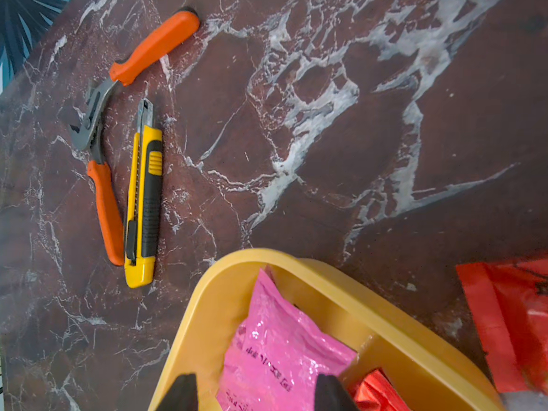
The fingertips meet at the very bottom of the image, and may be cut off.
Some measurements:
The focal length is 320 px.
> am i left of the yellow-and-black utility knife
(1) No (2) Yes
1
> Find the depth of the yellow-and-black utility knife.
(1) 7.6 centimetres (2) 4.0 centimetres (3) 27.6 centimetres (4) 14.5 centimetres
3
